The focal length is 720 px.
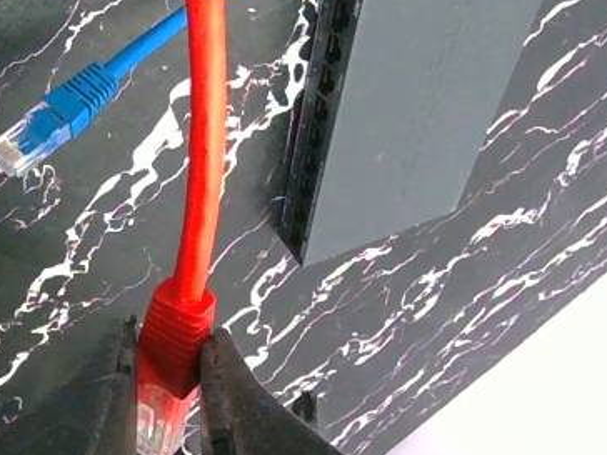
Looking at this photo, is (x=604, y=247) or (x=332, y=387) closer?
(x=332, y=387)

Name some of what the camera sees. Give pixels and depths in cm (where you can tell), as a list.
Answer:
- switch (427, 84): 32.1 cm
- red cable (202, 67)
- loose blue plug (44, 130): 20.5 cm

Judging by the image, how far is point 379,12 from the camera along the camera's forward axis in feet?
0.903

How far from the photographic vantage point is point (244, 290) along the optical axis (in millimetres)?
398

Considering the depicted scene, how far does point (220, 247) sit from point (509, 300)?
1.124 feet

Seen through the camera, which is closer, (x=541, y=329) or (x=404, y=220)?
(x=404, y=220)

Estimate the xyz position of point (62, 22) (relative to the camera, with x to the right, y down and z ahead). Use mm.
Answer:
(-79, -68, 230)

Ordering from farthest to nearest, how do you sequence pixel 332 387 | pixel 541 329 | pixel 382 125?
pixel 541 329, pixel 332 387, pixel 382 125

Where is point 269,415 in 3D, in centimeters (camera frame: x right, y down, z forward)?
(-0.5, 2.5, 9.6)

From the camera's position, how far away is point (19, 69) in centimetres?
23.1

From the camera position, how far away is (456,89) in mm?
334

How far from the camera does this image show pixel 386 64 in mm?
296

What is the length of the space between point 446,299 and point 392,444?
0.246 m

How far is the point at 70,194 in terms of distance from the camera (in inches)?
11.03

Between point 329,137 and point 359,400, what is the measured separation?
0.351 metres

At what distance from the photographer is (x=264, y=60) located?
0.963 feet

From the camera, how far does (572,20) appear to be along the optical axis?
0.399 m

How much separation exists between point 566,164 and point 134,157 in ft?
1.062
